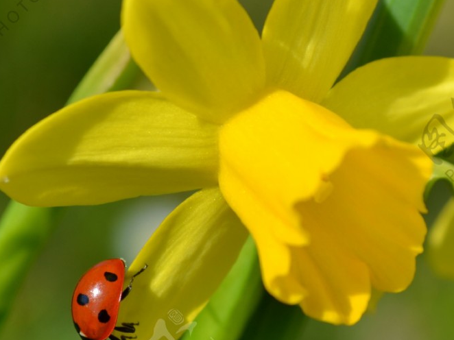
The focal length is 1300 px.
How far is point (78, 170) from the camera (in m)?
0.11
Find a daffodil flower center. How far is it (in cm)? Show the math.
Location: (324, 203)
Edges: (247, 108), (392, 290)
Apparent span = sqrt((392 - 247)^2 + (290 - 108)^2) = 233 px
Actual span ≈ 2.1 cm
Distance = focal length * actual span / apparent span = 1300 * 2.1 / 233 = 11.7 cm
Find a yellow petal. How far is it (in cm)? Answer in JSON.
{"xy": [110, 152], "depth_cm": 11.5}
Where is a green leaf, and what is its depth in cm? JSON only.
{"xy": [277, 318], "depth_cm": 12.6}
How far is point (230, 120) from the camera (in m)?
0.12
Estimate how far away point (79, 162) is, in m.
0.11
